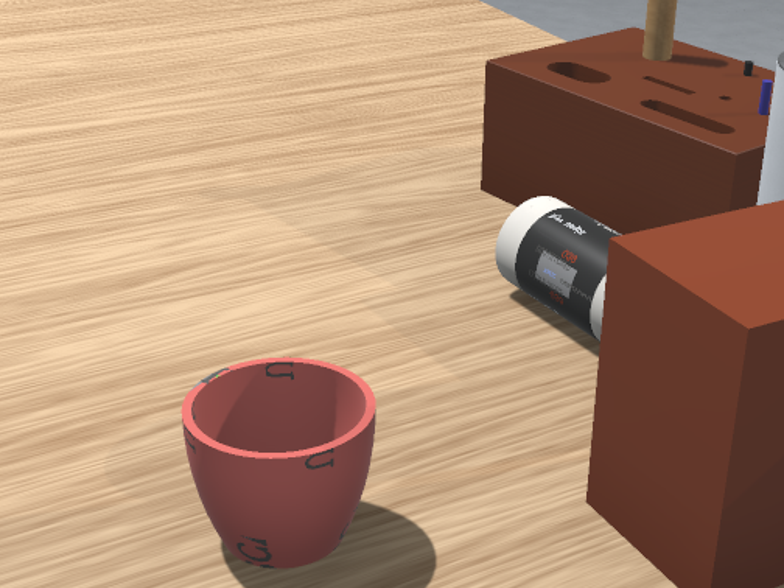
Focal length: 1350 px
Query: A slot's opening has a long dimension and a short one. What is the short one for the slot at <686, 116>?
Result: About 1.2 cm
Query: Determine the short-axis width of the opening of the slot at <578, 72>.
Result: About 2.0 cm
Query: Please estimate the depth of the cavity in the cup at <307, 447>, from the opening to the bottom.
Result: About 4.1 cm
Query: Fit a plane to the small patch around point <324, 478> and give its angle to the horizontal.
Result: About 86 deg
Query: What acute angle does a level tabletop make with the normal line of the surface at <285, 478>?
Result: About 3 deg
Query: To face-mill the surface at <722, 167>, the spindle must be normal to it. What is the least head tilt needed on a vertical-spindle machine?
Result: About 90 deg
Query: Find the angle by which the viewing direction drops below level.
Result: About 27 deg
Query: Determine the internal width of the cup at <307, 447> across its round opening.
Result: About 5.4 cm
